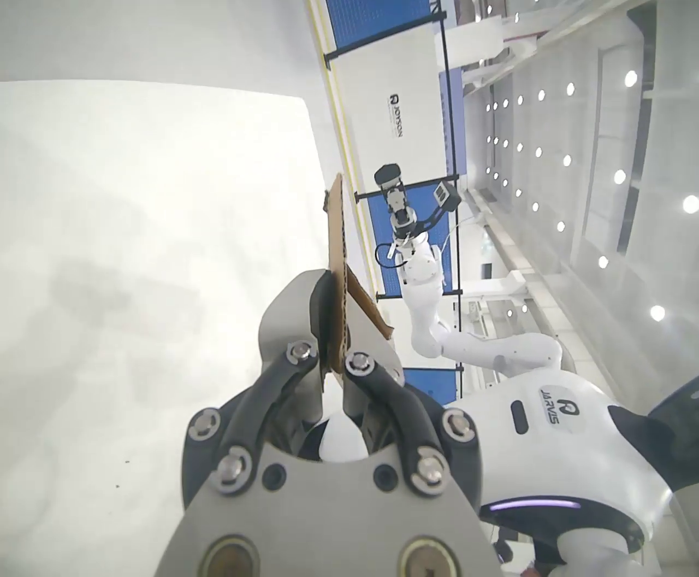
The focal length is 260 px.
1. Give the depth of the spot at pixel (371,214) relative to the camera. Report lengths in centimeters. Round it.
About 341 centimeters.
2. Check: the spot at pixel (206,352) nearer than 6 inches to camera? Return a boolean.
false
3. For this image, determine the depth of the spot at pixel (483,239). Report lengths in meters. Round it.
Roughly 6.02 meters from the viewpoint.
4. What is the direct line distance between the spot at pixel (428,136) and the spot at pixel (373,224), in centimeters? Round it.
Looks like 118 centimeters.
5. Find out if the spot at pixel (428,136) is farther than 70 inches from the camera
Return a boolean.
true
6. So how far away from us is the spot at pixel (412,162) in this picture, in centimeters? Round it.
Depth: 286 centimeters.
